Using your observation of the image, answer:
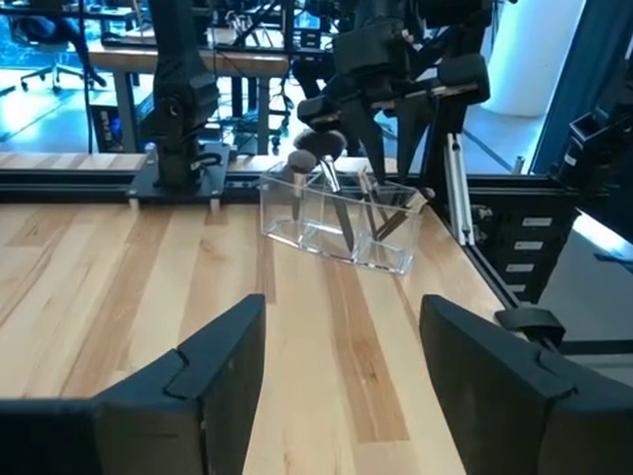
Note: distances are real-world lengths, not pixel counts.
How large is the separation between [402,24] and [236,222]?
30.2cm

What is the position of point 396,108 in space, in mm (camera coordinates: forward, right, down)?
(429, 79, -128)

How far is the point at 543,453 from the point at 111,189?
62.2 centimetres

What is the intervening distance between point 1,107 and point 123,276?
4.346 meters

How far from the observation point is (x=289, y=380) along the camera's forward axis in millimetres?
342

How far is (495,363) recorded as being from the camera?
0.073 m

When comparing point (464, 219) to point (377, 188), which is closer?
point (377, 188)

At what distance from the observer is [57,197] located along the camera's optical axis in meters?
0.576

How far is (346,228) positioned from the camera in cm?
50.0

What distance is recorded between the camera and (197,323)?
391 millimetres

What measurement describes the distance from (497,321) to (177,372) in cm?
41.0

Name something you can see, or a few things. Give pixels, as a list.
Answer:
- clear holder (344, 224)

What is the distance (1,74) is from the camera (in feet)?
13.143

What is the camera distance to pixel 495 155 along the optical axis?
3141 millimetres

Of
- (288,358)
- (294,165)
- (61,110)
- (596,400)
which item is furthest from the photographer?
(61,110)

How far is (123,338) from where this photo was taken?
36.9cm

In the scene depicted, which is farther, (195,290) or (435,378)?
(195,290)

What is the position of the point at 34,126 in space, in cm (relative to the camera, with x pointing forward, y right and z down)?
(332.1, -223.4, -88.4)
